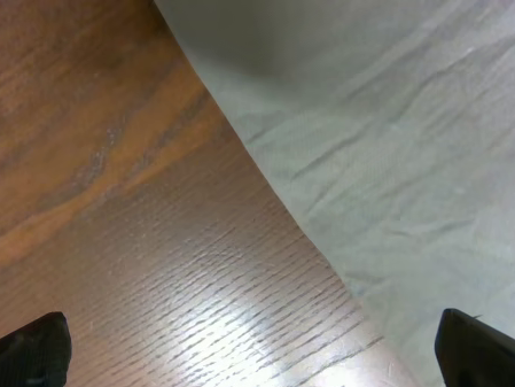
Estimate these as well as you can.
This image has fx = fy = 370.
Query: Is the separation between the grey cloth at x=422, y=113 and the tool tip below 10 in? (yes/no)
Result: Yes
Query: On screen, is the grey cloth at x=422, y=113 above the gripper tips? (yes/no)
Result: Yes
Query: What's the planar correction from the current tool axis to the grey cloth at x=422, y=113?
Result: Right by 3.5 in and up by 1.4 in
